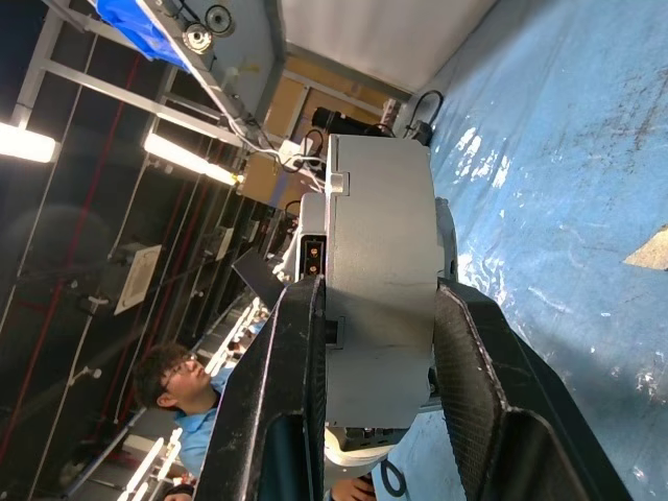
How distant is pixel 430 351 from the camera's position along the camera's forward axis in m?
0.10

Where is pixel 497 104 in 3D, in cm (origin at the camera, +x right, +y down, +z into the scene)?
(19.7, -17.3, 48.2)

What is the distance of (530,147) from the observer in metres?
0.36

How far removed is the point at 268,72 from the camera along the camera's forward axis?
916 millimetres

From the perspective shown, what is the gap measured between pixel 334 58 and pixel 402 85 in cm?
18.9

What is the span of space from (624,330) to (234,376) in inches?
7.61

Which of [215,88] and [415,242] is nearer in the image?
[415,242]

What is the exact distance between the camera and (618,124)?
0.26 metres

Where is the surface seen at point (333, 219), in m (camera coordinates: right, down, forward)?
(0.001, -0.008, 0.099)

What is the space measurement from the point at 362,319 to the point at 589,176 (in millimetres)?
240

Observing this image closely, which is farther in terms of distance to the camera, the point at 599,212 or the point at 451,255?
the point at 599,212

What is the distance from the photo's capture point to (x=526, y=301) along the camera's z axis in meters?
0.27

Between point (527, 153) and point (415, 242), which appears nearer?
point (415, 242)

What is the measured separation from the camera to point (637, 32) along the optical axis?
277mm

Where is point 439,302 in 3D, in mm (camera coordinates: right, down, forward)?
(24, 11, 90)

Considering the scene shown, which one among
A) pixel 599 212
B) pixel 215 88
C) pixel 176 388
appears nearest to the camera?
pixel 599 212

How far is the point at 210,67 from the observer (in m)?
0.58

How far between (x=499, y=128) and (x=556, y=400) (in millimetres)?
436

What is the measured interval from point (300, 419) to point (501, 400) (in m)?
0.03

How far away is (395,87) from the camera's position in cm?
109.5

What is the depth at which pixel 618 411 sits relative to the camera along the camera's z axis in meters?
0.17

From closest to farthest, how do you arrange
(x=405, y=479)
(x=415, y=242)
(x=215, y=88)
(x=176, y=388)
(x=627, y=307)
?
1. (x=415, y=242)
2. (x=627, y=307)
3. (x=405, y=479)
4. (x=215, y=88)
5. (x=176, y=388)

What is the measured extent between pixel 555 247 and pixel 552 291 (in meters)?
0.03
